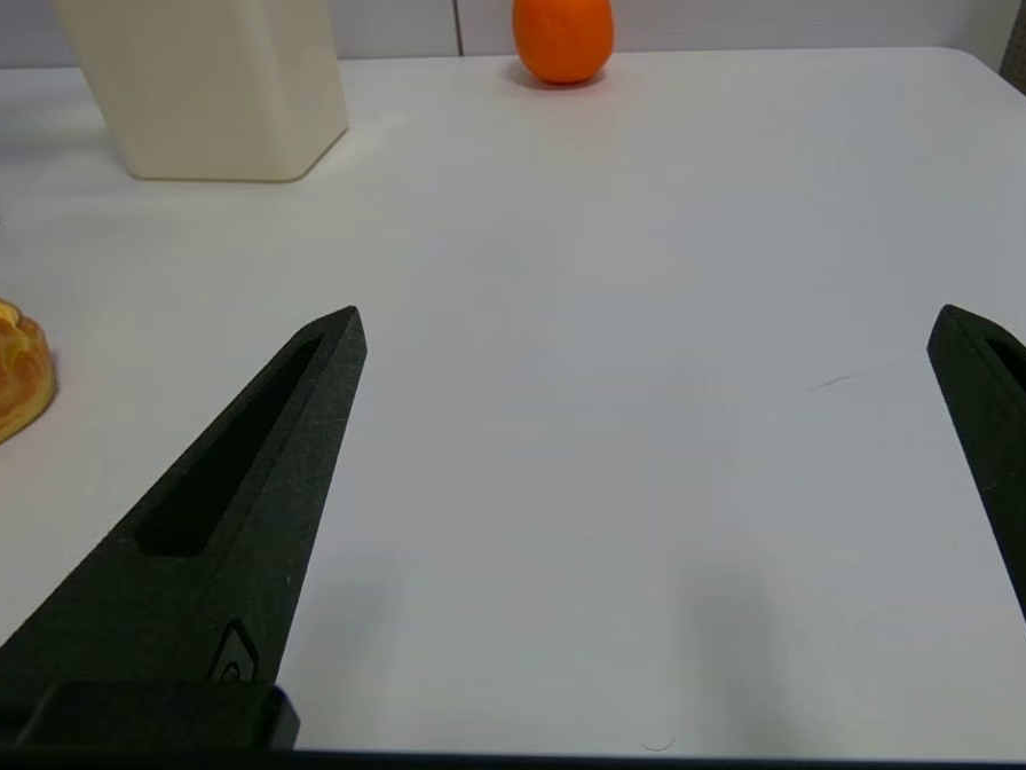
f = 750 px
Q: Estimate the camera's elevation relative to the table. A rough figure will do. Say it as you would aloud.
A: One hundred ninety-three millimetres
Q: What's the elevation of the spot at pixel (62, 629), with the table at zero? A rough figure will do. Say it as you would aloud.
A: One hundred thirty-five millimetres
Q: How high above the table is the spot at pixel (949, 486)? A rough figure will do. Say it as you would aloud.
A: Zero millimetres
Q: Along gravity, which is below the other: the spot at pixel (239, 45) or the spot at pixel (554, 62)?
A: The spot at pixel (554, 62)
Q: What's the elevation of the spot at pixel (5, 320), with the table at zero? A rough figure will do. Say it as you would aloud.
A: Forty millimetres
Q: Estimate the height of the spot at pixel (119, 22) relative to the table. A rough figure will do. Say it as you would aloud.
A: Ninety-three millimetres
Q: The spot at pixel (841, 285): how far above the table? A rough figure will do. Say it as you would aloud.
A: Zero millimetres
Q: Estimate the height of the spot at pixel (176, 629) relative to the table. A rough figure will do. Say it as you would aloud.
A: One hundred thirty-four millimetres
